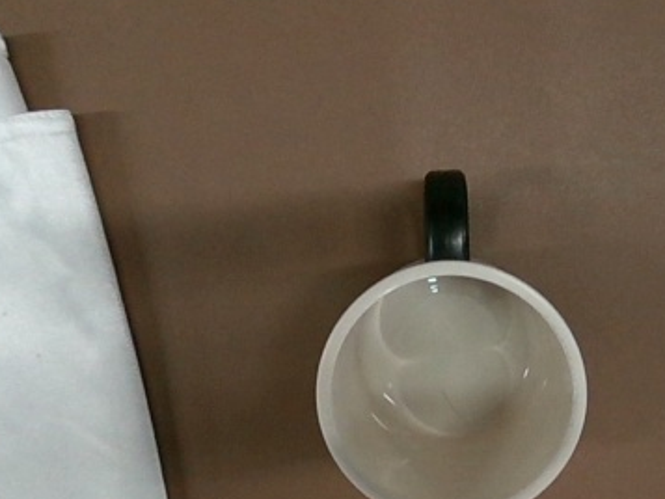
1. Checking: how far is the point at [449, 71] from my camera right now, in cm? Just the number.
32.2
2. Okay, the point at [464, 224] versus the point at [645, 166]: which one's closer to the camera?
point at [464, 224]
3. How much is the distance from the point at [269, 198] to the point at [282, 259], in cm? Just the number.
2.9
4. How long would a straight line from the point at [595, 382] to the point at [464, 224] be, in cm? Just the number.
11.6
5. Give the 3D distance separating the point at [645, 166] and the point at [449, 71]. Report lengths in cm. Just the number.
9.7
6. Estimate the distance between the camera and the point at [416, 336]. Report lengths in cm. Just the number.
33.2
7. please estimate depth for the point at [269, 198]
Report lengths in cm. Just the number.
33.8
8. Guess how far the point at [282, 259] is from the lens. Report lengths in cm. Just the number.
34.0
